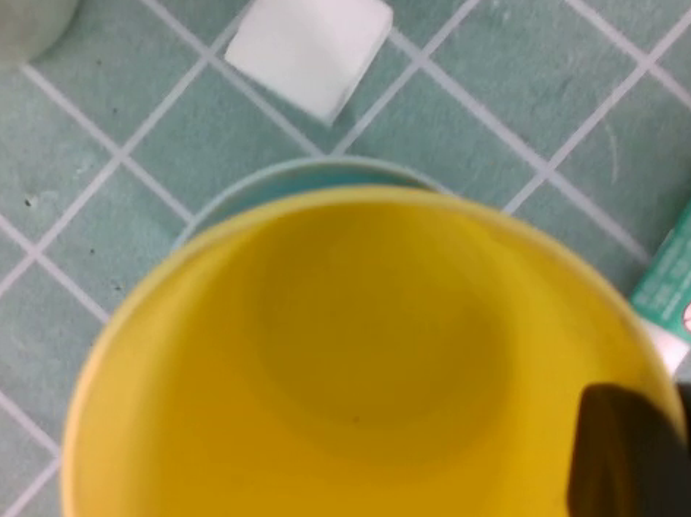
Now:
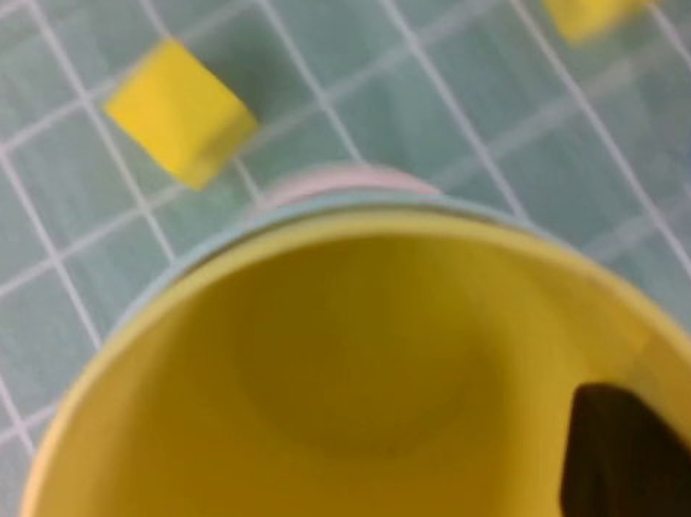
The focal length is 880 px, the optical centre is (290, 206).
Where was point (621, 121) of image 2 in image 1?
out of view
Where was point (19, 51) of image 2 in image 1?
out of view
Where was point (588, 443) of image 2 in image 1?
on the gripper
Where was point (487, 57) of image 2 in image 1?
out of view
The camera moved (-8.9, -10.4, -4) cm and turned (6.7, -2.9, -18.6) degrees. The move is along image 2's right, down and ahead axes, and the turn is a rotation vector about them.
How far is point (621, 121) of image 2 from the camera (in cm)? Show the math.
Match in image 1: out of view, so can't triangulate
Depth by eye ≈ 33.2 cm
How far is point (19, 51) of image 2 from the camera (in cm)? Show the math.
Match in image 1: out of view, so can't triangulate
Depth by eye ≈ 35.9 cm
